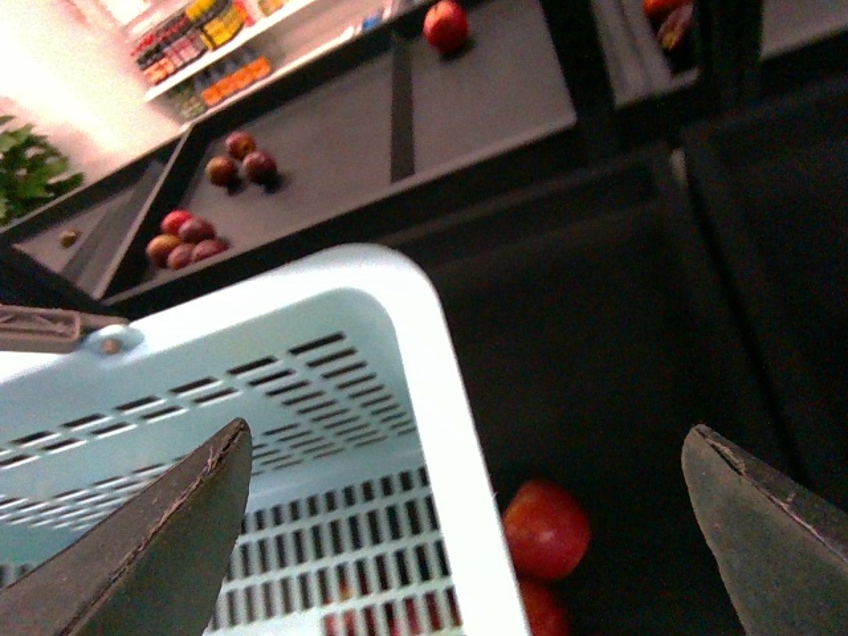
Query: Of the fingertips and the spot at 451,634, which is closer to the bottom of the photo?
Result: The spot at 451,634 is nearer the bottom of the photo than the fingertips.
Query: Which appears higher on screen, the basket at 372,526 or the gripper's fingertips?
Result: The gripper's fingertips are higher in the frame.
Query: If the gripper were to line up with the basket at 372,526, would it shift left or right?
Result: Should be left.
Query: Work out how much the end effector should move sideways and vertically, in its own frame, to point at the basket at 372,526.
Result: The gripper should go 0.045 m left and 0.242 m down.
